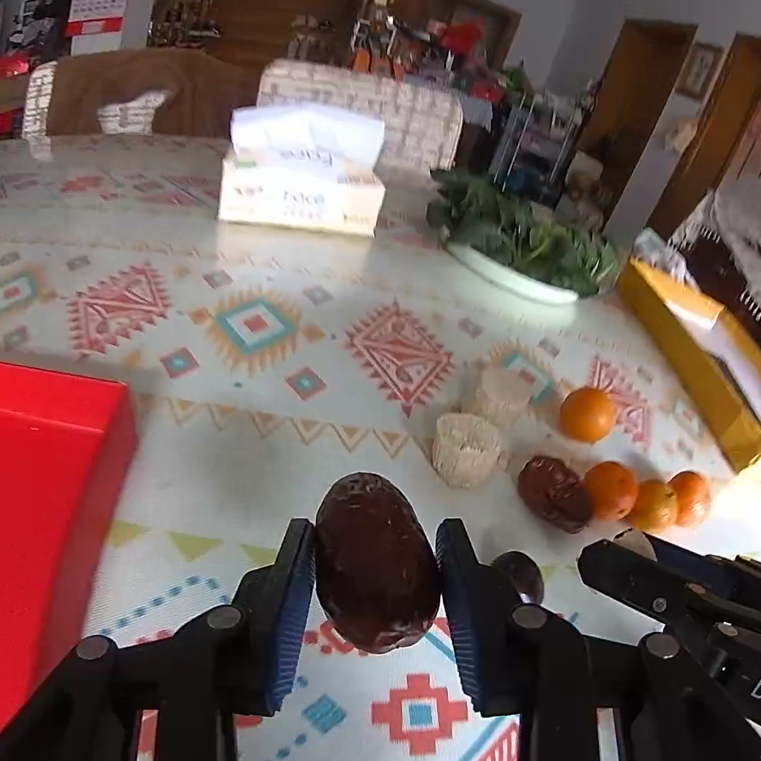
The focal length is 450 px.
Determine whether the dark brown wrinkled date is narrower than 0.02 metres. (yes/no)
No
I'd like to know the distance between the dark brown wrinkled date at pixel (377,569) and the tissue box at pixel (303,194). I need it in meters. Leave out the unit.
0.326
Which is closer to the camera if you compare the tissue box and the dark brown wrinkled date?
dark brown wrinkled date
